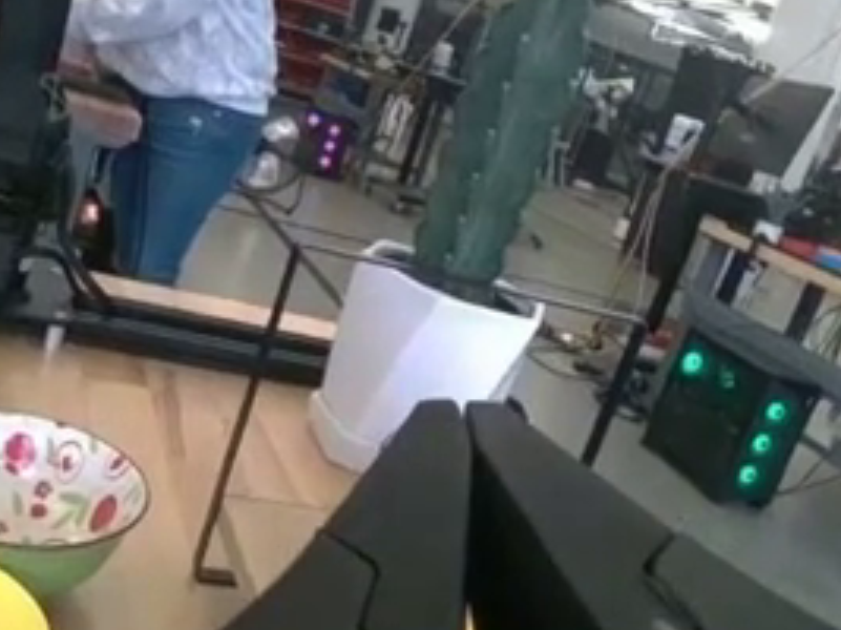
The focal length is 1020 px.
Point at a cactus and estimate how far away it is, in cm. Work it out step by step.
Position in the image: (521, 92)
Endpoints: (459, 98), (552, 135)
Size in the image = √((552 - 459)² + (135 - 98)²) = 100 px
True size ≈ 6.4 cm
Depth = focal length · true size / size in the image = 1020 · 6.4 / 100 = 65.3 cm
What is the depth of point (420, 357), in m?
0.646
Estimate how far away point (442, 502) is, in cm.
7.7
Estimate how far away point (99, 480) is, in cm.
48.8
